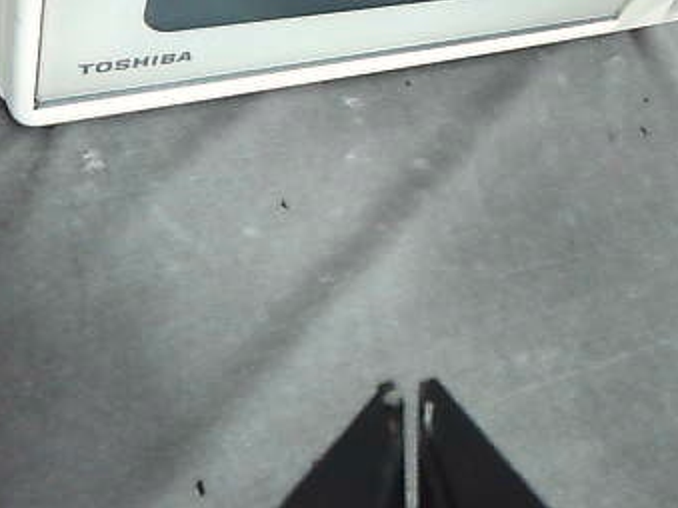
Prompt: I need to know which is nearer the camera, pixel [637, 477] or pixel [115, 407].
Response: That would be pixel [115, 407].

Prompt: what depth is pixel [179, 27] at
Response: Its depth is about 12.8 inches.

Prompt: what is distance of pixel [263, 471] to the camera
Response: Pixel [263, 471] sits about 13.2 inches away.

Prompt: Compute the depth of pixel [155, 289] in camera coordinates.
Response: It's 14.0 inches away.

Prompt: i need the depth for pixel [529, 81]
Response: About 18.6 inches.

